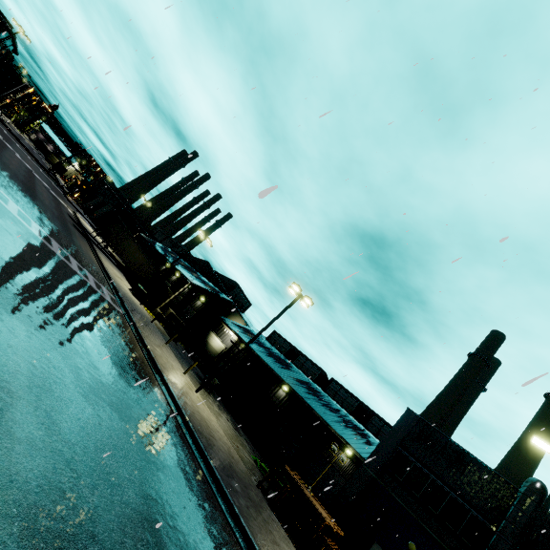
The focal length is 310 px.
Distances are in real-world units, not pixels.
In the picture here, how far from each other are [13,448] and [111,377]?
576 cm

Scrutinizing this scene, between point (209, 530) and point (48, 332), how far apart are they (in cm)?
700

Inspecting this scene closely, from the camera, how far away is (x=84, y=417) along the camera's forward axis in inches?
273

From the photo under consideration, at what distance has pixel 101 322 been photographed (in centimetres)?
1424

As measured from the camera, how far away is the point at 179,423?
41.3 feet

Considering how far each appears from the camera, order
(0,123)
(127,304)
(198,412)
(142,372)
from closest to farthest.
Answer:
1. (142,372)
2. (198,412)
3. (127,304)
4. (0,123)

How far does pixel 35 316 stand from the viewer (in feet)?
28.6

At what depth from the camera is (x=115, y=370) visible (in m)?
11.0

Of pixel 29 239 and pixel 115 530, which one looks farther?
pixel 29 239

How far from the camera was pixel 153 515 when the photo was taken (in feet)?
20.9

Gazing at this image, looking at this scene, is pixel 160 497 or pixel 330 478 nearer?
pixel 160 497

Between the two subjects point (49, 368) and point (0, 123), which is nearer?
point (49, 368)

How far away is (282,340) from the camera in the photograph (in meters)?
43.9

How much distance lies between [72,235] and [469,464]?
3478 centimetres

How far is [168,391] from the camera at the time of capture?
14.5 m

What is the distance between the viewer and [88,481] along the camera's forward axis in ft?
17.9

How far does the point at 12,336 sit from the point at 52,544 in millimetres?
4740

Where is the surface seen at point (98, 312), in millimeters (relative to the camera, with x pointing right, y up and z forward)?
(-8779, -1904, 15104)

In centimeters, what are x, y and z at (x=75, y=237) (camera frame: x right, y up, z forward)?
(-1880, 350, 2871)

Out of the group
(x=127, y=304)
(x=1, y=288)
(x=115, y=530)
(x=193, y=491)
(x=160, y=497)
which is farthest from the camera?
(x=127, y=304)

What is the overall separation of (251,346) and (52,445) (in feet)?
94.2

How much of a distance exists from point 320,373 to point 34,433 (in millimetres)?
35293

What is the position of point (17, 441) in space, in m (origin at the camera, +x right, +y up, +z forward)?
(-4.09, -2.65, 4.78)
